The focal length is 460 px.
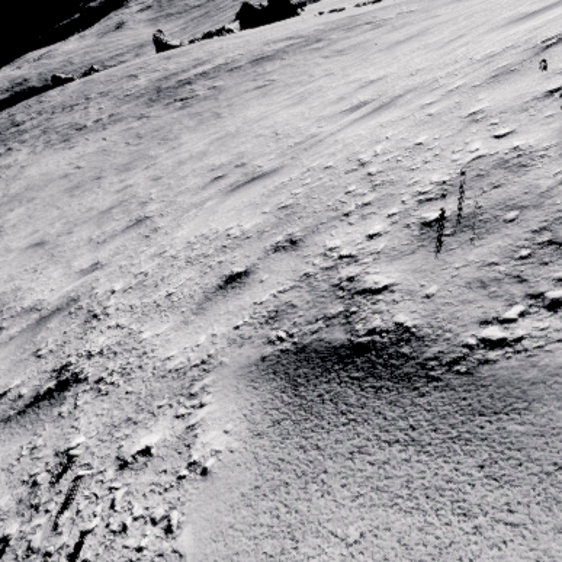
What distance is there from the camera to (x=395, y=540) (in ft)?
3.40

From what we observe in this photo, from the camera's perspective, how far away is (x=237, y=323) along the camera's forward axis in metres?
2.33

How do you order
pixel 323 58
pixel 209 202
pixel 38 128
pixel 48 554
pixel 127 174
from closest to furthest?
pixel 48 554
pixel 209 202
pixel 127 174
pixel 323 58
pixel 38 128

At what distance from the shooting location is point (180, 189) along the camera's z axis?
24.0 feet

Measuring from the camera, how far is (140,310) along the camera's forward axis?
3.46 meters

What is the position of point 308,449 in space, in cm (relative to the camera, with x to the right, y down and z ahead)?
(9, 48, 140)

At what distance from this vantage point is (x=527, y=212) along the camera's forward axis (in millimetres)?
1583

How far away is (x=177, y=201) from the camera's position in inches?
269

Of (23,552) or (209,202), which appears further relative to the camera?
(209,202)

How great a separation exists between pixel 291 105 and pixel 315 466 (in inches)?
327

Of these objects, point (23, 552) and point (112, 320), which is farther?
point (112, 320)

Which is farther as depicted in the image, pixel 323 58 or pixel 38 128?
pixel 38 128

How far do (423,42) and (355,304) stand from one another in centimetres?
743

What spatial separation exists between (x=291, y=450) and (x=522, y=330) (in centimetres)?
75

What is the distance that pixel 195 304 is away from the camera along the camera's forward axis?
288 cm

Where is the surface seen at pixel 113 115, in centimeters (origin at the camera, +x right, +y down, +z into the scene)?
(-784, -799, 2248)

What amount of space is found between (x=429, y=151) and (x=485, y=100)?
1.80 ft

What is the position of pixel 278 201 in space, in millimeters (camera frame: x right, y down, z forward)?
(-8, -634, 3594)

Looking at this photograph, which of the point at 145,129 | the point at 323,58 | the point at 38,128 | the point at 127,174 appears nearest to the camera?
the point at 127,174

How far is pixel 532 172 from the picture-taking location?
5.77 feet

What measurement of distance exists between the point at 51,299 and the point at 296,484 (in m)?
5.35

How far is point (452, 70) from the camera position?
14.1 feet

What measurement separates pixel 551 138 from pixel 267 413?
5.35 ft
